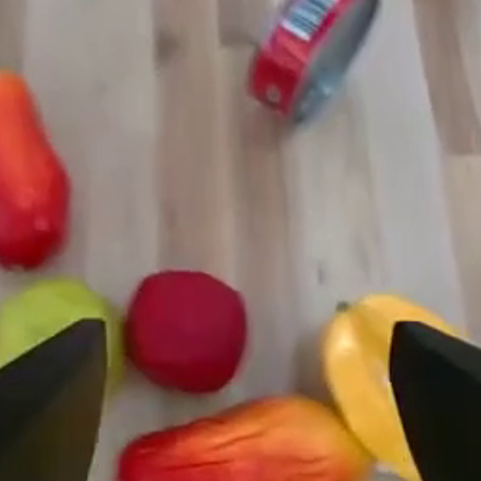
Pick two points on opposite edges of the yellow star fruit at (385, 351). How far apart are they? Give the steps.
Physical size ~ 7.3 cm
Edges: (360, 444), (400, 297)
Size in pixels = sqrt((400 - 360)**2 + (444 - 297)**2) = 152 px
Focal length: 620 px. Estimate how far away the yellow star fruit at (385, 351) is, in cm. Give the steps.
Distance = focal length * physical size / size in pixels = 620 * 7.3 / 152 = 29.8 cm
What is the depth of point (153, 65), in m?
0.41
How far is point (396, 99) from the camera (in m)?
0.40
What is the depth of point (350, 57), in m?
0.37
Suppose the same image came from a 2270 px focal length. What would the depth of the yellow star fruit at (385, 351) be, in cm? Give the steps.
Distance = focal length * physical size / size in pixels = 2270 * 7.3 / 152 = 109.0 cm
